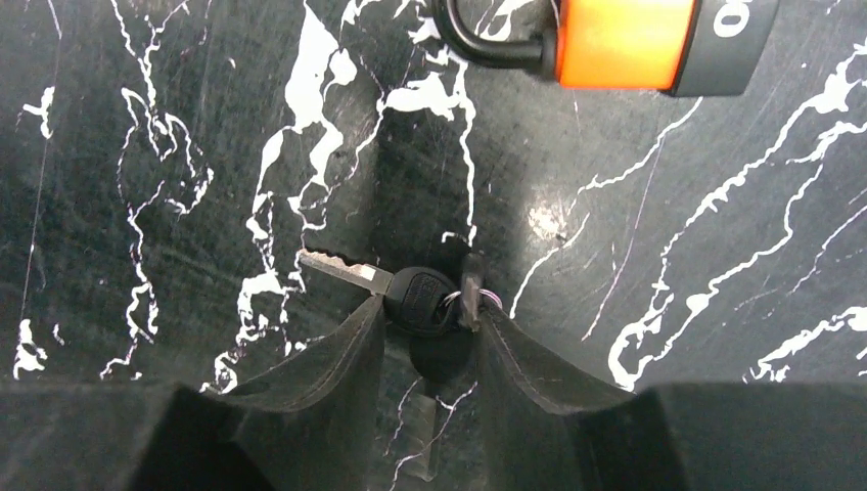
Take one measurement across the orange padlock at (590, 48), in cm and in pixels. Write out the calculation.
Physical span ≈ 6.8 cm
Edge pixels: (451, 48), (763, 48)
Apparent span = 763 − 451 = 312 px
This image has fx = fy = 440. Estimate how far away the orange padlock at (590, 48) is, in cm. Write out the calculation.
Depth = focal length × physical span ÷ apparent span = 440 × 6.8 ÷ 312 = 9.6 cm
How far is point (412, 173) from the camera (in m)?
0.134
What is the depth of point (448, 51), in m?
0.118
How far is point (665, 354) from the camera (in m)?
0.159
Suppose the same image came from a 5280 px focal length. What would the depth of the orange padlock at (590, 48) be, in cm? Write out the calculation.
Depth = focal length × physical span ÷ apparent span = 5280 × 6.8 ÷ 312 = 115.1 cm
